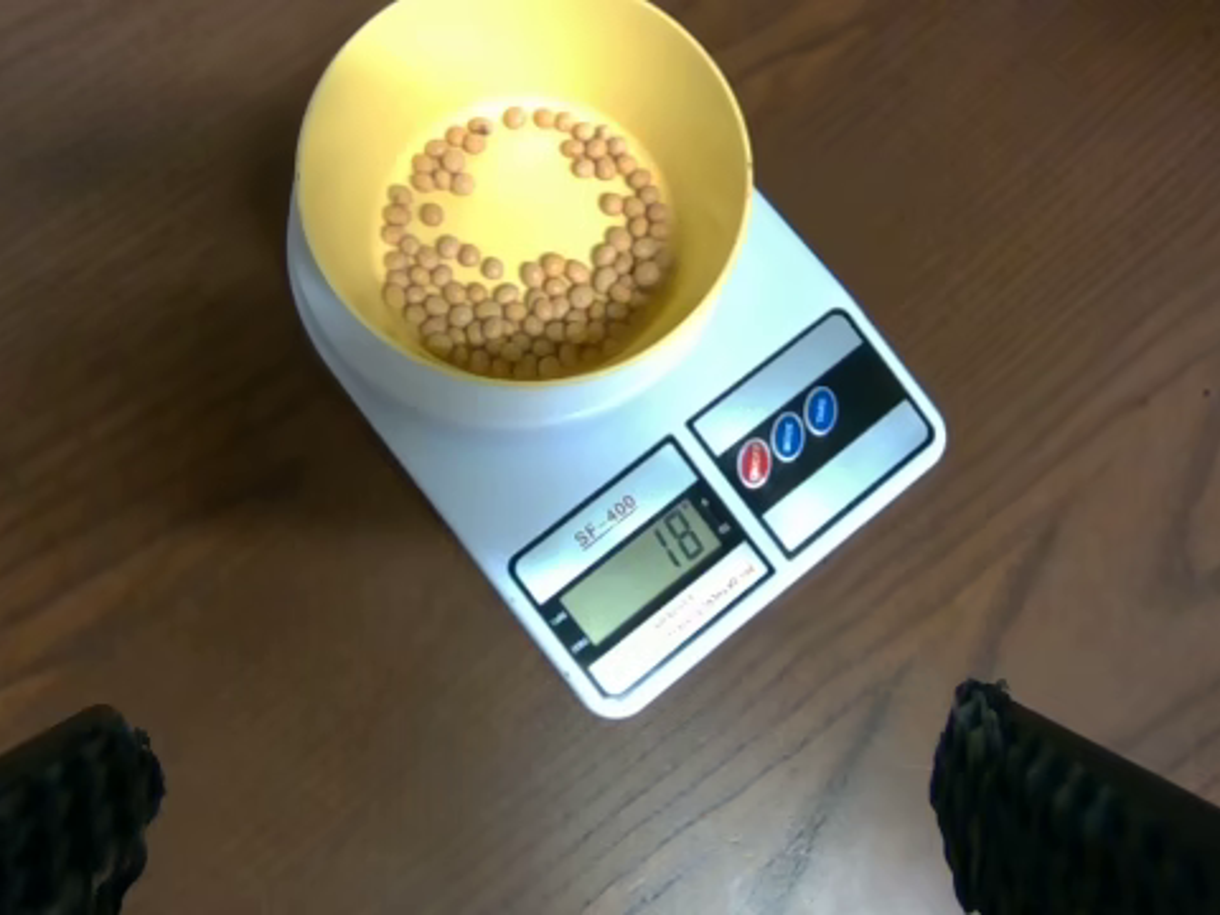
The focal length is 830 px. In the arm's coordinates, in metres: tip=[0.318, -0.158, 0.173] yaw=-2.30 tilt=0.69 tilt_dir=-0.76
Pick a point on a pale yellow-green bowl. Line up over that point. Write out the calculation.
Pale yellow-green bowl: pixel (524, 189)
Spot straight below the gripper: (526, 689)
Error right in the picture ≈ -0.003 m
Error up in the picture ≈ 0.154 m
Picture right, in the arm's axes = (cos(yaw), sin(yaw)) = (cos(-2.30), sin(-2.30)) = (-0.666, -0.746)
Picture up, in the arm's axes = (-sin(yaw), cos(yaw)) = (0.746, -0.666)
Move = error right * picture right + error up * picture up = -0.003 * (-0.666, -0.746) + 0.154 * (0.746, -0.666) = (0.117, -0.100) m
Goal = tip + move = (0.318, -0.158) + (0.117, -0.100) = (0.435, -0.258) m
Distance to move = sqrt(0.117^2 + (-0.100)^2) = 0.154 m
Lined up already (within 0.02 m)? 0.154 >= 0.02, so no
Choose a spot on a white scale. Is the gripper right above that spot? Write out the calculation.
White scale: pixel (842, 484)
Spot straight below the gripper: (526, 689)
Error right in the picture ≈ 0.103 m
Error up in the picture ≈ 0.066 m
Picture right, in the arm's axes = (cos(yaw), sin(yaw)) = (cos(-2.30), sin(-2.30)) = (-0.666, -0.746)
Picture up, in the arm's axes = (-sin(yaw), cos(yaw)) = (0.746, -0.666)
Move = error right * picture right + error up * picture up = 0.103 * (-0.666, -0.746) + 0.066 * (0.746, -0.666) = (-0.019, -0.121) m
Goal = tip + move = (0.318, -0.158) + (-0.019, -0.121) = (0.299, -0.279) m
Distance to move = sqrt((-0.019)^2 + (-0.121)^2) = 0.122 m
Lined up (within 0.02 m)? 0.122 >= 0.02, so no
